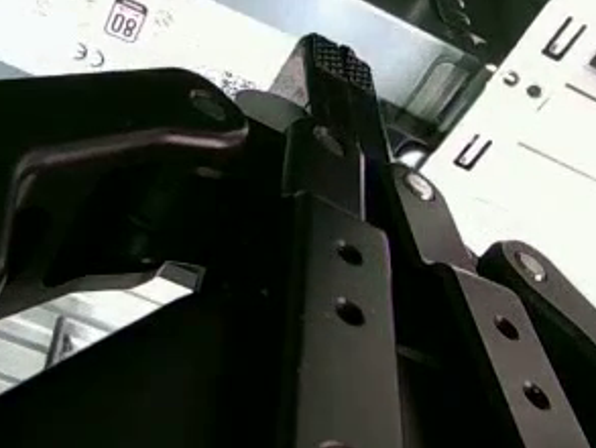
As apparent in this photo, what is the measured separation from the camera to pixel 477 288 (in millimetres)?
102

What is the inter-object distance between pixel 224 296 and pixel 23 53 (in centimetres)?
14.8

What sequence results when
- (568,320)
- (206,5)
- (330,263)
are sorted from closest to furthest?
(330,263) < (568,320) < (206,5)

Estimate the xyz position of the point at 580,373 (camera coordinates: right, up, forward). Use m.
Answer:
(0.037, -0.019, 0.108)

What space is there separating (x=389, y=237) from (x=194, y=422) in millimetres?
50

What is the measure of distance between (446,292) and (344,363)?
0.087 ft

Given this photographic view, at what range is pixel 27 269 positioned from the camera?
9.5 centimetres

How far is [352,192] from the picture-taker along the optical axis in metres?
0.113

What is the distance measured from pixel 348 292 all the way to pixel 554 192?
0.374 meters

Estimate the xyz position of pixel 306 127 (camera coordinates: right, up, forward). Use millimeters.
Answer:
(1, 15, 122)

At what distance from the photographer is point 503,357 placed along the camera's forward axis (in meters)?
0.090

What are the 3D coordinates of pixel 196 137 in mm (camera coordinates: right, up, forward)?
(-14, 12, 106)

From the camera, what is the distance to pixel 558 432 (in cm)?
8.3

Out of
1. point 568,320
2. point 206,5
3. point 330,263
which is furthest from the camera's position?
point 206,5

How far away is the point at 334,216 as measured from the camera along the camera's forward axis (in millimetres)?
99

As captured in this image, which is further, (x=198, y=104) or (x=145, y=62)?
(x=145, y=62)

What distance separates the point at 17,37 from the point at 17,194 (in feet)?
0.463

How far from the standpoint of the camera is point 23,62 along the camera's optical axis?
0.214 metres

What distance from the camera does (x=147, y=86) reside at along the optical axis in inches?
4.29

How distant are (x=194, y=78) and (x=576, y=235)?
14.93 inches

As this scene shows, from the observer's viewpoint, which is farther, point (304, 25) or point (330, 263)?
point (304, 25)

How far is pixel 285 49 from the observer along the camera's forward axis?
209 mm
